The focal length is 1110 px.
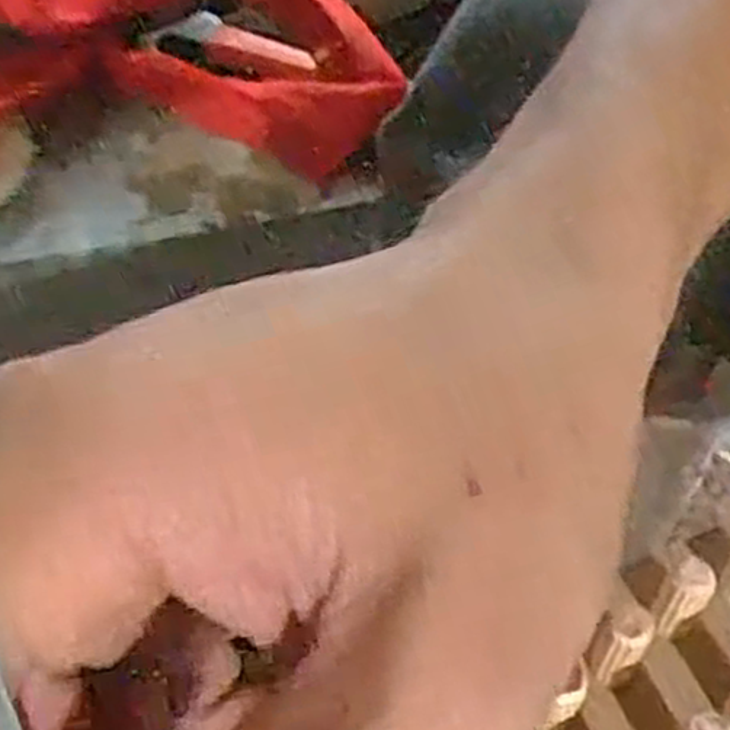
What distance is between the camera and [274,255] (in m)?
0.53

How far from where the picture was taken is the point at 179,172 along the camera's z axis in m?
0.52

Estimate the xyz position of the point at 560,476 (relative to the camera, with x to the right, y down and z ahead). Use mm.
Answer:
(24, 13, 137)

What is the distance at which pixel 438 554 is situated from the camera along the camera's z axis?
125mm

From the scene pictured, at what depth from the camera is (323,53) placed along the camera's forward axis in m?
0.54

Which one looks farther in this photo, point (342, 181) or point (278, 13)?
point (278, 13)

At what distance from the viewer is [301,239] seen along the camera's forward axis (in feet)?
1.70

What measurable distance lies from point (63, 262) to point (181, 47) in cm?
13.1

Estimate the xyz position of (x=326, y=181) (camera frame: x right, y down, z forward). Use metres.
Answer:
(-0.018, -0.087, 0.520)

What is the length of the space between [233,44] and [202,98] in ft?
0.17

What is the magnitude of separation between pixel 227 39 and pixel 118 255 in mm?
137

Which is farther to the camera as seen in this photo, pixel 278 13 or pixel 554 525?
pixel 278 13

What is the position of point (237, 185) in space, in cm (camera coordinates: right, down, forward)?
(-6.0, -8.4, 51.8)

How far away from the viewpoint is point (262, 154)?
0.52 metres

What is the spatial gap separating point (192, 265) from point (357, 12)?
183 mm

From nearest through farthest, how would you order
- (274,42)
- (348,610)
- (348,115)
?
1. (348,610)
2. (348,115)
3. (274,42)

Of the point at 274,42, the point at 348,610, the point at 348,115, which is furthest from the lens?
the point at 274,42

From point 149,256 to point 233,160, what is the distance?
0.06m

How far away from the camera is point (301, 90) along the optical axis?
1.679 ft

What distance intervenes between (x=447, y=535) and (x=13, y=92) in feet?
1.43

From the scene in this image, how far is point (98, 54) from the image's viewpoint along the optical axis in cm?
52.3

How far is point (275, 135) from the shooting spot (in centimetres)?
51.7
